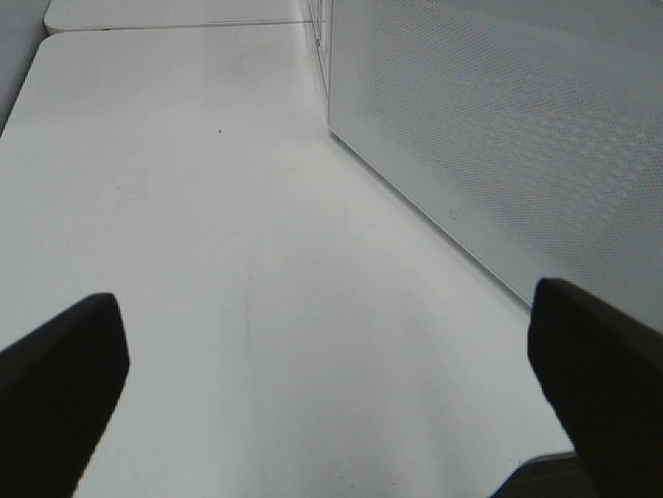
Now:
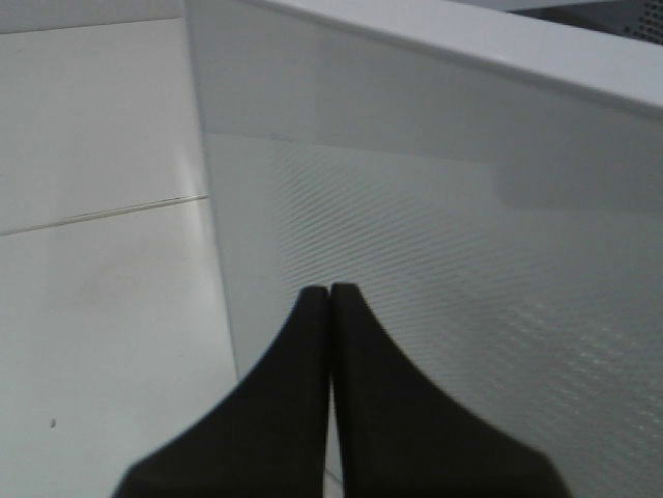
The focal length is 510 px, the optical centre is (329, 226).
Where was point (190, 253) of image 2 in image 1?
[297, 56]
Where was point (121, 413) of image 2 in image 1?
[258, 134]
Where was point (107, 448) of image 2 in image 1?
[251, 148]
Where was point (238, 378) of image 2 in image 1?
[327, 125]
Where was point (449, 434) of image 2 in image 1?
on the gripper
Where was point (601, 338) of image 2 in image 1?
[500, 39]
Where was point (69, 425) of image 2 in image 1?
[229, 135]
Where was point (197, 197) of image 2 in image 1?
[302, 21]
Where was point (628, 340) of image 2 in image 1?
[509, 38]
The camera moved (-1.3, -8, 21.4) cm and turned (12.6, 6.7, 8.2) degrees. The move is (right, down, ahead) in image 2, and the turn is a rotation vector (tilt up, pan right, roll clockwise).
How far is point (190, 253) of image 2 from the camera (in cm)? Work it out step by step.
Same point in image 1: (297, 56)
Lens distortion: small
Without the rotation = (297, 56) rotated by (-12.6, -6.7, -8.2) degrees = (224, 182)
Disparity in y = 182 − 253 = -71 px
Pixels from centre = 182 − 226 = -44 px
Depth = (focal length × move down − pixels from centre × move ahead) ÷ disparity = (510 × (-8) − (-44) × 21.4) ÷ (-71) = (-4080 − (-941.6)) ÷ (-71) = -3138.4 ÷ (-71) = 44.2 cm
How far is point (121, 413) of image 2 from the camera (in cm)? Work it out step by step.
Same point in image 1: (258, 134)
Lens distortion: small
Without the rotation = (258, 134) rotated by (-12.6, -6.7, -8.2) degrees = (193, 262)
Disparity in y = 262 − 413 = -151 px
Pixels from centre = 262 − 226 = 36 px
Depth = (focal length × move down − pixels from centre × move ahead) ÷ disparity = (510 × (-8) − 36 × 21.4) ÷ (-151) = (-4080 − 770.4) ÷ (-151) = -4850.4 ÷ (-151) = 32.1 cm
